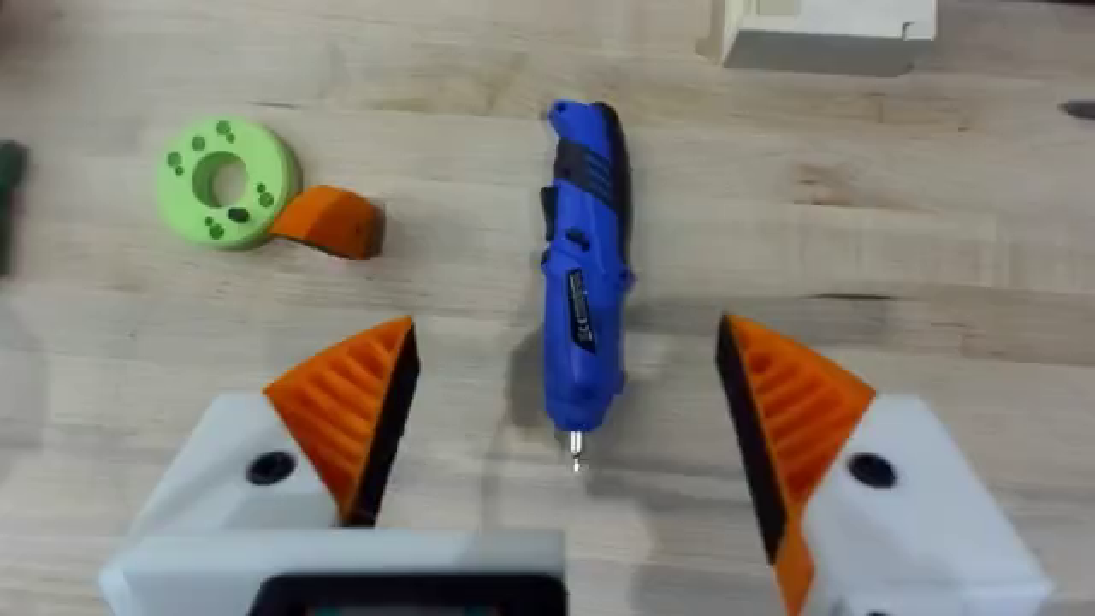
- To grasp the blue screwdriver seen at column 587, row 195, what opening width is needed? Answer in inches.
= 2.0
- Looking at this picture, how long is the blue screwdriver seen at column 587, row 195? Answer in inches.
= 7.9
- Camera distance of the lime-green disc? Answer in inches.
= 16.1
- need distance the lime-green disc seen at column 218, row 142 to the blue screwdriver seen at column 587, row 195
Answer in inches.
= 9.7
